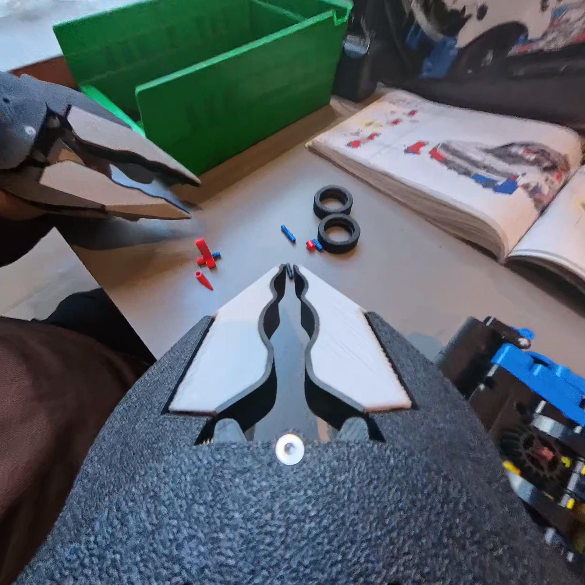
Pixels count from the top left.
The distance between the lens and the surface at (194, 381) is 7.0 cm.
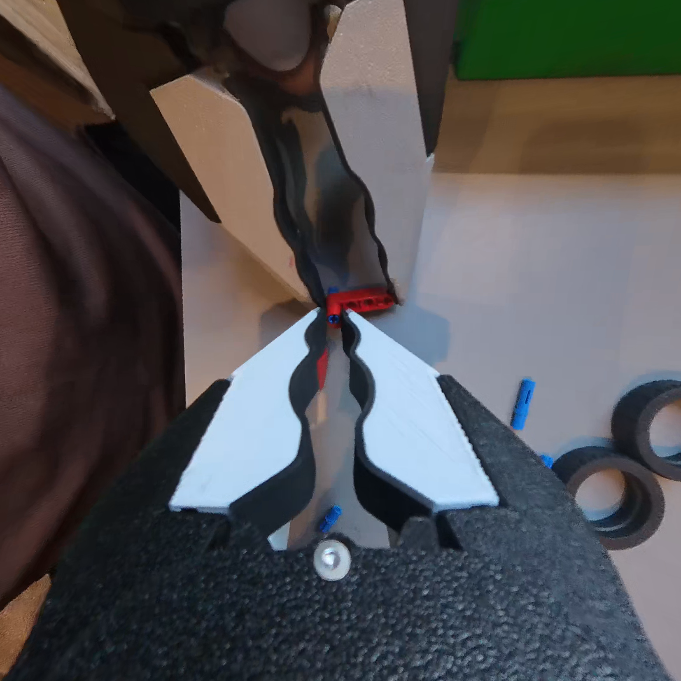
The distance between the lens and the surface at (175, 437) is 7.6 cm.
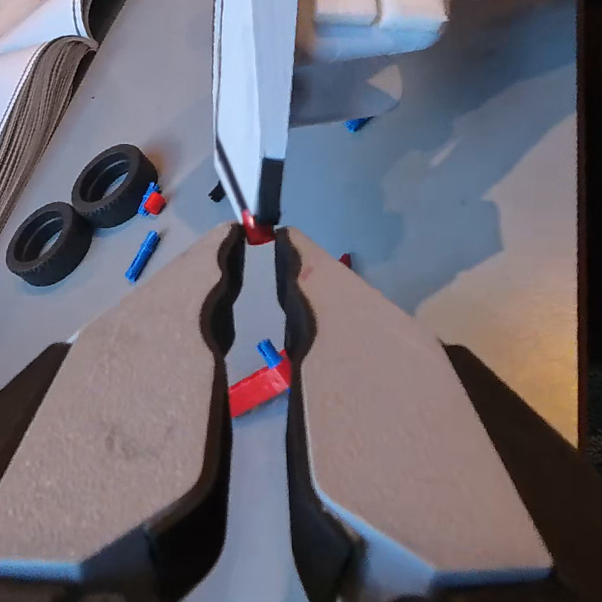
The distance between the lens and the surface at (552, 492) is 7.5 cm.
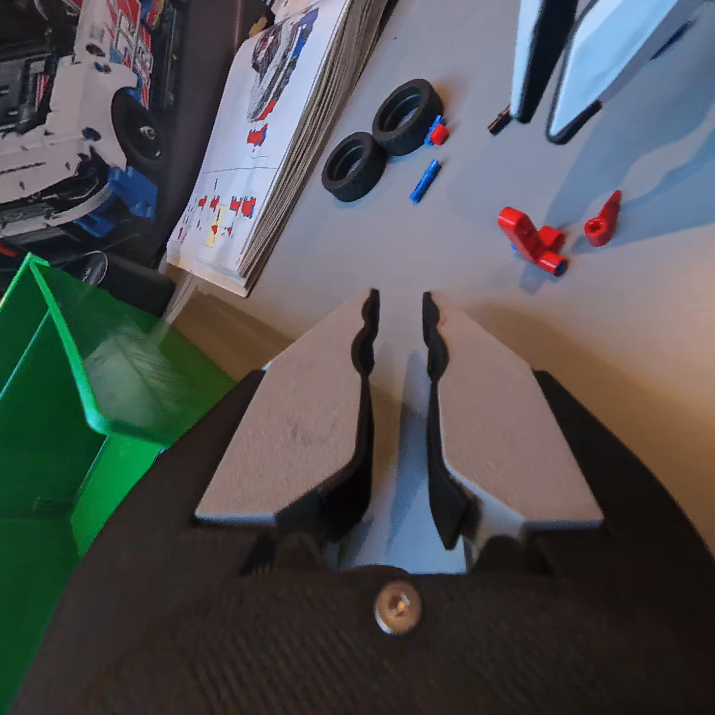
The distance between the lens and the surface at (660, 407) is 10.8 cm.
